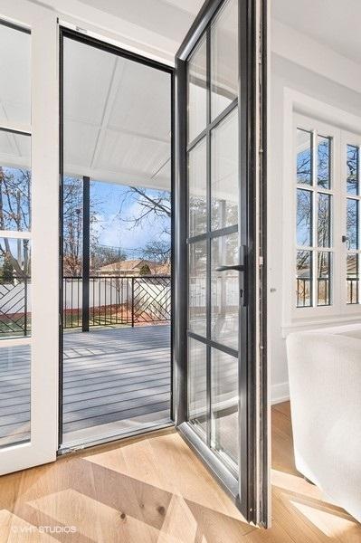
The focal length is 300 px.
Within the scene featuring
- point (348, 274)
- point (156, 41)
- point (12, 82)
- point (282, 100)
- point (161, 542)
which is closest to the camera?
point (161, 542)

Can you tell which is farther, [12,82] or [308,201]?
[308,201]

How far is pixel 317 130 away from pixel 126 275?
4422mm

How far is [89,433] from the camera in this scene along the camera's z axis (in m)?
1.81

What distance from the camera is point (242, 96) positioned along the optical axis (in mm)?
1180

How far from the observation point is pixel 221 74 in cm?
147

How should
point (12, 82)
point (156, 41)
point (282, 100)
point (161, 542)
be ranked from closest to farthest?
point (161, 542) → point (12, 82) → point (156, 41) → point (282, 100)

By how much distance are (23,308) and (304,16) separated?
2.72 metres

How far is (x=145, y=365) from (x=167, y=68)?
2.67 meters

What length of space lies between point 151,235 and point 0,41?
4.60 metres

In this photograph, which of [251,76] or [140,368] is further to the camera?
[140,368]

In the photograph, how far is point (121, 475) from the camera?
146 centimetres

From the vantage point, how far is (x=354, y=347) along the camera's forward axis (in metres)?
1.11

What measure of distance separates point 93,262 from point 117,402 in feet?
12.8

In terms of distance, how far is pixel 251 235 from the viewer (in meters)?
1.16

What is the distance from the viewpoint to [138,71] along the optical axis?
2570mm

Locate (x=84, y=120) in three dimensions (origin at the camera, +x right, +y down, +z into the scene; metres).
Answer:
(-1.08, -1.70, 3.39)

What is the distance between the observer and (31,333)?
1.51 metres

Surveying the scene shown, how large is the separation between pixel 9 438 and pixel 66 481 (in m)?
0.38

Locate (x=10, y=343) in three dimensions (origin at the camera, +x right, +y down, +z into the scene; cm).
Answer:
(-84, 35, 149)

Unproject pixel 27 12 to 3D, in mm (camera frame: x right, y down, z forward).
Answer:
(-732, -1241, 1444)

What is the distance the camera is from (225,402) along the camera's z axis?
1.44 metres
